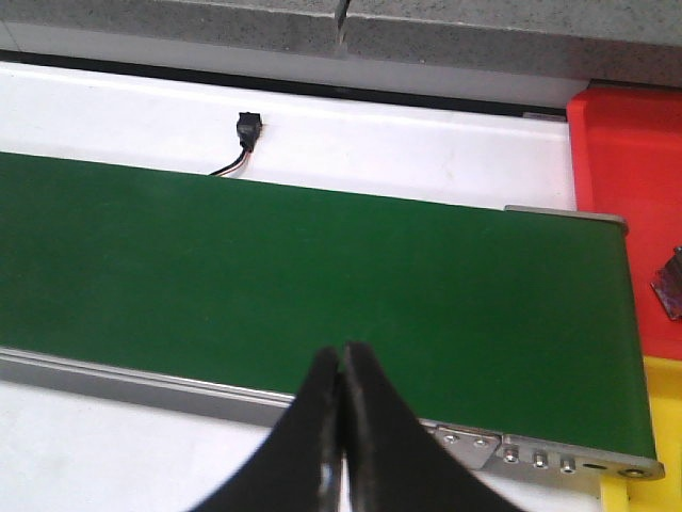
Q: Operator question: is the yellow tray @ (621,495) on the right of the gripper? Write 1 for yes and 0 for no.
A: 1
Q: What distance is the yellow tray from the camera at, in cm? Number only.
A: 29.0
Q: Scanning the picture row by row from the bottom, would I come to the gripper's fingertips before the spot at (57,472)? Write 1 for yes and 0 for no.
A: 0
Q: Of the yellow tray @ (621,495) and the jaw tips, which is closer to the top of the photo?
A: the jaw tips
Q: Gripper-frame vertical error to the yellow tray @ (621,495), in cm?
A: 16.0 down
